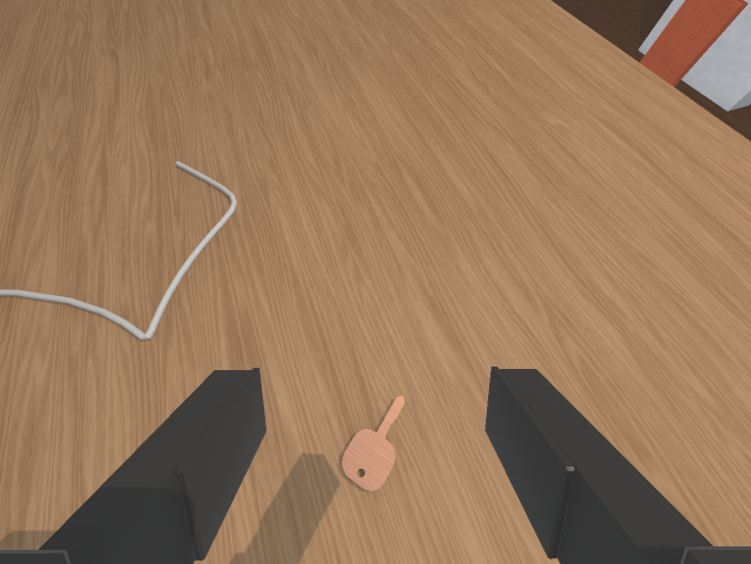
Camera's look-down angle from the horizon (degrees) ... 62
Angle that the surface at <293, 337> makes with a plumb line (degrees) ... 90
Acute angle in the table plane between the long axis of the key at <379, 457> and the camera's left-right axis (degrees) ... 58
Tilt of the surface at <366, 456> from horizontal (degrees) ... 0
